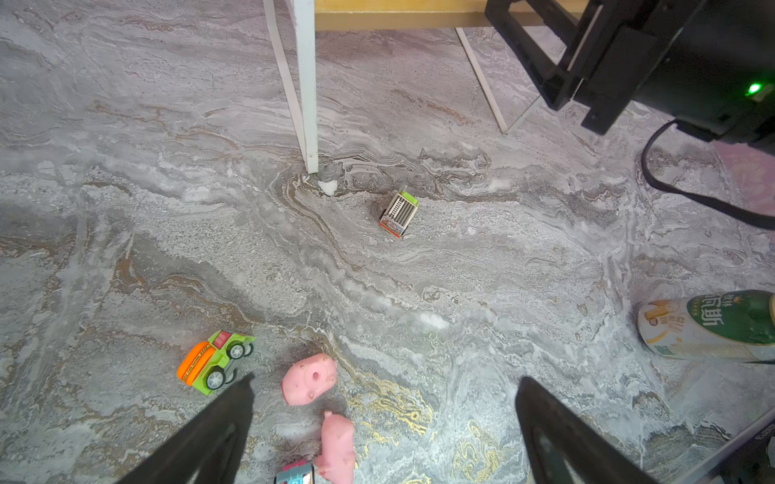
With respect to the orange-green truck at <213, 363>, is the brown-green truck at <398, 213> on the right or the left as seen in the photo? Right.
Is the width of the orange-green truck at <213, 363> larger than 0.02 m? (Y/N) Y.
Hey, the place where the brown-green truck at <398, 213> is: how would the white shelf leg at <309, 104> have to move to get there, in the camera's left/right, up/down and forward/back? 0.074 m right; 0.076 m down; 0.061 m forward.
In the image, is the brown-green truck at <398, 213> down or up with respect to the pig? Up.
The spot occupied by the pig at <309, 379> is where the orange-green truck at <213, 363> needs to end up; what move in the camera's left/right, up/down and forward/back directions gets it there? 0.072 m right; 0.017 m down; 0.012 m forward.
